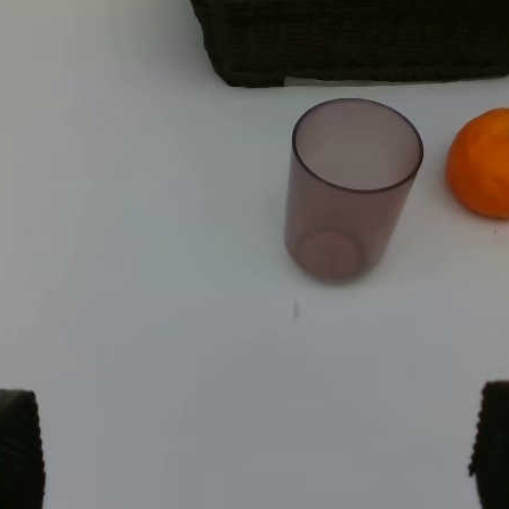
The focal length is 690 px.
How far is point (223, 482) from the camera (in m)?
0.36
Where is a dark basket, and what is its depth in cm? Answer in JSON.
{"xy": [370, 41], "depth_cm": 49.0}
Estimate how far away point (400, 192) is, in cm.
35.8
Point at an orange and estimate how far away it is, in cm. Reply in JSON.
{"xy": [507, 163], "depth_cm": 43.1}
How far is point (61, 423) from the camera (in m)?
0.38
